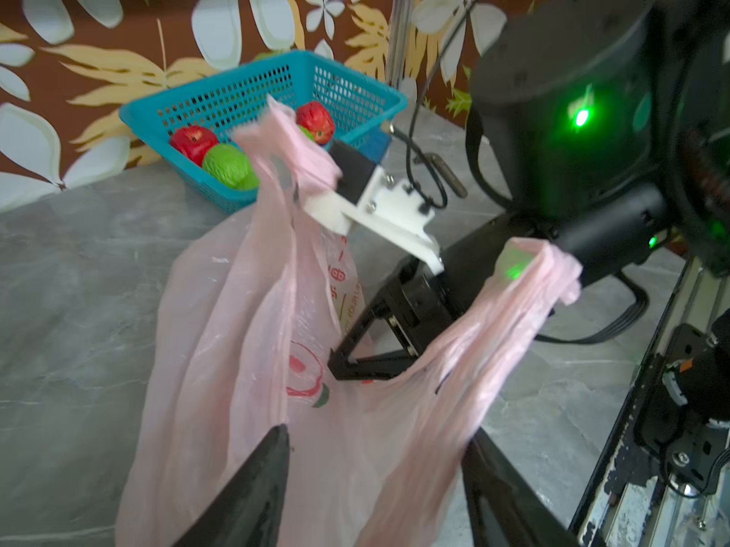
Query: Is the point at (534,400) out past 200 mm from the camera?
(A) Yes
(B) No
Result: (A)
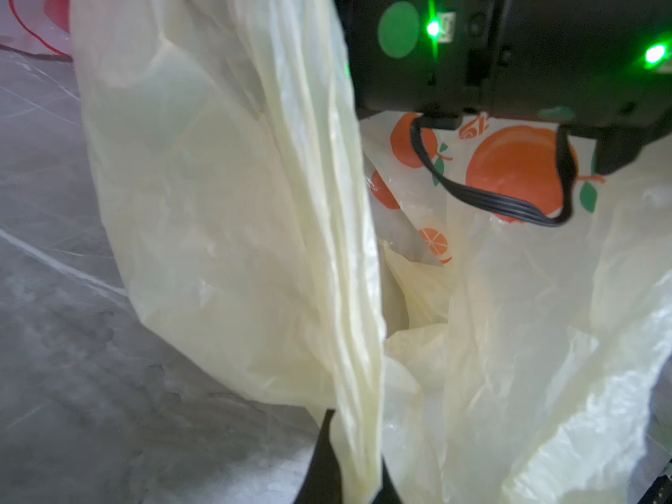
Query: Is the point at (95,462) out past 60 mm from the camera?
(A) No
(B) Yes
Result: (B)
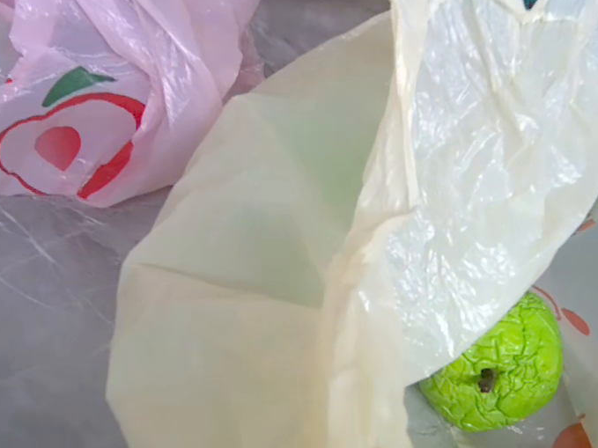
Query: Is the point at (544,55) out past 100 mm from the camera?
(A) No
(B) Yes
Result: (B)
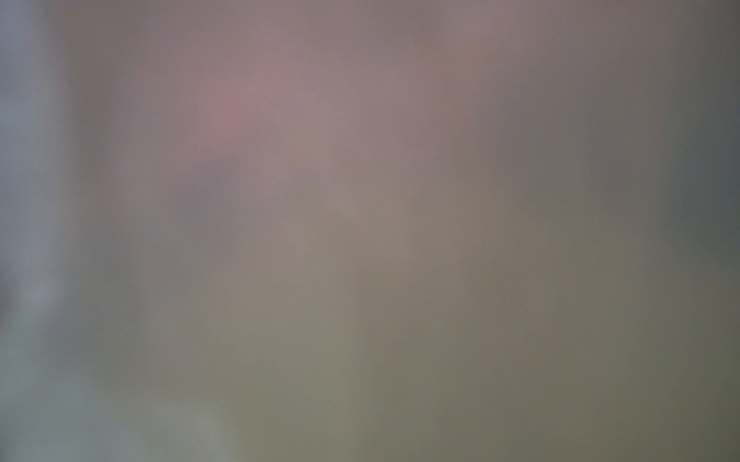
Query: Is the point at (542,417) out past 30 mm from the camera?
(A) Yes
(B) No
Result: (A)
